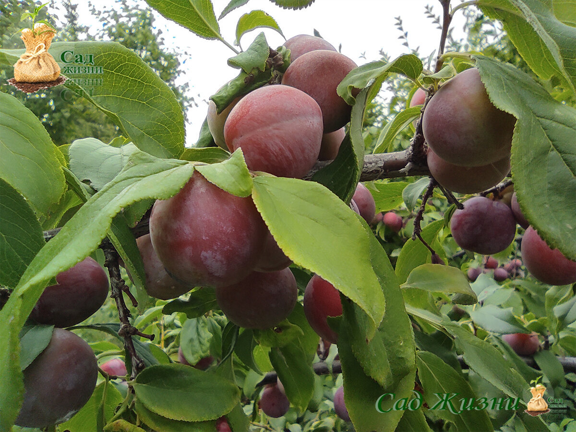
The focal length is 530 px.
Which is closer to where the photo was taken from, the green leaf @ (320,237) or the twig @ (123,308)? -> The green leaf
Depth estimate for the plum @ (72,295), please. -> 26.3 cm
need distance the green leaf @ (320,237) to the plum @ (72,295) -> 15.2 cm
